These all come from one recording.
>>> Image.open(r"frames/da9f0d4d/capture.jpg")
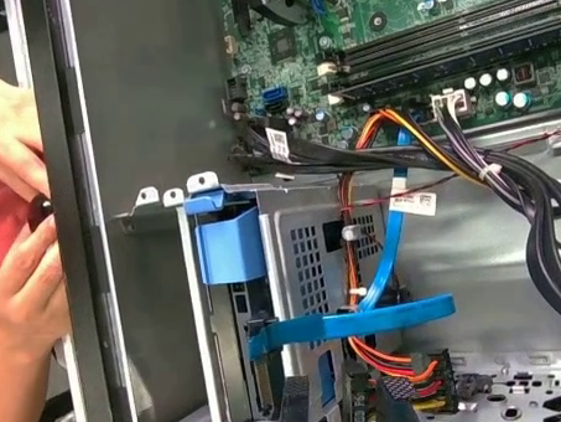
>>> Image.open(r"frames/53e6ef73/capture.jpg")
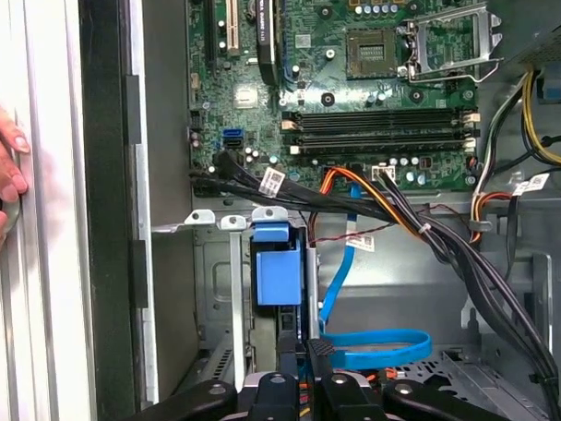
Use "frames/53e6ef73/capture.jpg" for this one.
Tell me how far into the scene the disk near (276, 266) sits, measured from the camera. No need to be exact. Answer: 18 centimeters
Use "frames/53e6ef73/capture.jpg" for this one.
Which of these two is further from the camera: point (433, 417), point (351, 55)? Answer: Point (351, 55)
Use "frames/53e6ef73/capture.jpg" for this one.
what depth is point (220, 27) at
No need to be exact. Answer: 31 centimeters
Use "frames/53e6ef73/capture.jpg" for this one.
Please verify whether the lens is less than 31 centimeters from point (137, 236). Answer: Yes
